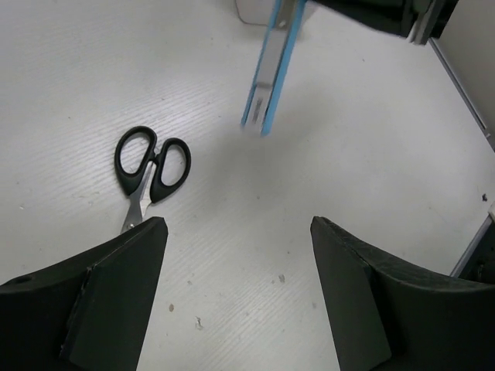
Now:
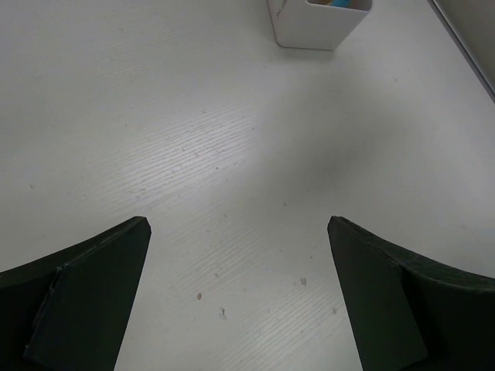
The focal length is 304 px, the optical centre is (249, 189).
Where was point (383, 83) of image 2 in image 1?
[351, 64]
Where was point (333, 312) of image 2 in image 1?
[313, 307]
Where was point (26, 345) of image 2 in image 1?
on the gripper
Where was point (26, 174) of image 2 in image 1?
out of view
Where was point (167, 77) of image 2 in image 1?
[116, 59]
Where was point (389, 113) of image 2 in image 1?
[358, 95]
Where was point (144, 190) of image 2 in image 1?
[98, 193]
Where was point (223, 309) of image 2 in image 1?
[198, 318]
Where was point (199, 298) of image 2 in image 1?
[171, 310]
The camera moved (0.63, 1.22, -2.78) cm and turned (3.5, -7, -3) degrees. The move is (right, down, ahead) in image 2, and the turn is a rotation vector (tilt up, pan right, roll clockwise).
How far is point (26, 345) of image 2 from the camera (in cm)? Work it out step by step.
Match in image 1: it moves with the camera, so can't triangulate
Estimated depth ≈ 6.9 cm
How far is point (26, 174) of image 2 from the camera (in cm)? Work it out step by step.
Match in image 1: out of view, so can't triangulate
Estimated depth ≈ 25.7 cm
